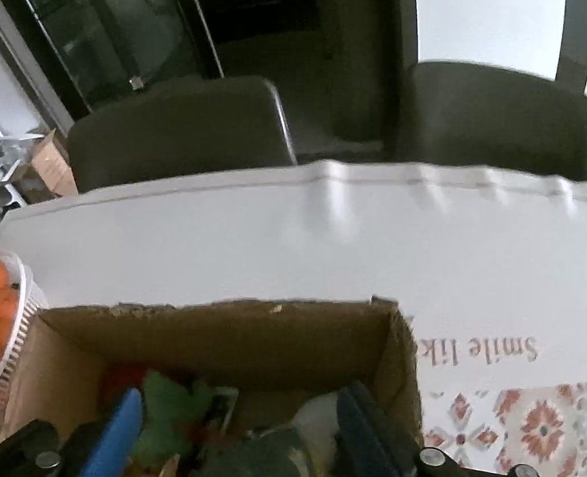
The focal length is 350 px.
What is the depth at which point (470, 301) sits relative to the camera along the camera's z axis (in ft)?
1.048

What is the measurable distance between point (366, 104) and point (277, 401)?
147.1cm

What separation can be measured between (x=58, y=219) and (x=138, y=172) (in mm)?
166

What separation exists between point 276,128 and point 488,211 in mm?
291

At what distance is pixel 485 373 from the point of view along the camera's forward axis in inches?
10.67

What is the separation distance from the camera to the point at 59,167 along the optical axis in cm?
141.7

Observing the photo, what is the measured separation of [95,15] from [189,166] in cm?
113.3

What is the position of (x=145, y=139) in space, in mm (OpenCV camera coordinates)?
(-215, -156, 482)

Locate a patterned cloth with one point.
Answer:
(574, 450)

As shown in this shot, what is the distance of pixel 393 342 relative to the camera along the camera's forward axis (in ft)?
0.552

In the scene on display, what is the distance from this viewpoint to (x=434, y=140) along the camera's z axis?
1.517ft

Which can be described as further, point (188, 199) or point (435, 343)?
point (188, 199)

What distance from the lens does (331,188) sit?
438 mm

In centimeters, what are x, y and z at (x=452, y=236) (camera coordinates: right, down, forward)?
(18.2, -0.8, 37.2)

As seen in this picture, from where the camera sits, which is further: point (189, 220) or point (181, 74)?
point (181, 74)

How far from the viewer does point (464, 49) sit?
100.1 cm

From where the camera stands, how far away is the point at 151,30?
111.4cm

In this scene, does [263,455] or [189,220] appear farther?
[189,220]
